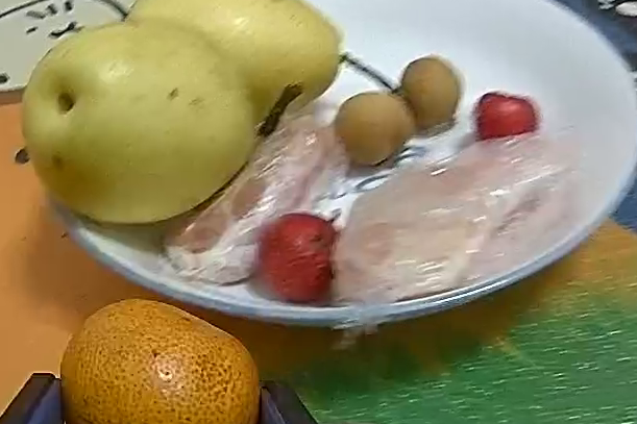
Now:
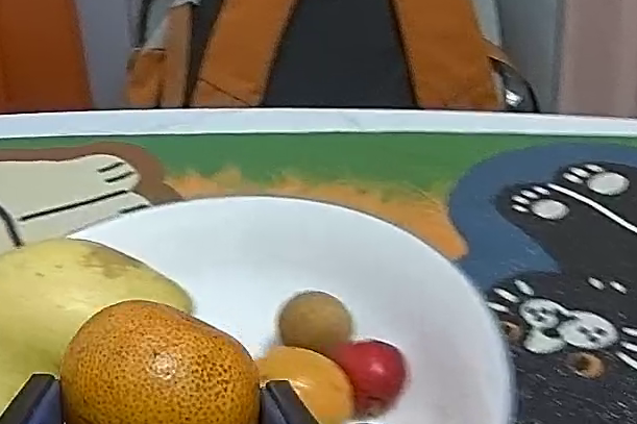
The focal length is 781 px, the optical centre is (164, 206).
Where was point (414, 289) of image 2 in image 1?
[537, 33]
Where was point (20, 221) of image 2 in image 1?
[132, 8]
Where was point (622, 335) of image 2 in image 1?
out of view
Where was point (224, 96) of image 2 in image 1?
out of view
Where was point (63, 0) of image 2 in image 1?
out of view
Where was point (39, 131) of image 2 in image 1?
out of view
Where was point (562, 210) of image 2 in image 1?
out of view
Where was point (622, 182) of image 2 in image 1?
out of view
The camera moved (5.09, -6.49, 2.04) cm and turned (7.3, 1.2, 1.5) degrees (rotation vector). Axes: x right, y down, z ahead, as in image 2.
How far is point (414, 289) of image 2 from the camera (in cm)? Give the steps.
Same point in image 1: (537, 33)
Lens distortion: too large to triangulate
Estimated depth ≈ 26.3 cm
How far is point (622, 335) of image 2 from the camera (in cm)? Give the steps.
Same point in image 1: out of view, so can't triangulate
Estimated depth ≈ 26.0 cm
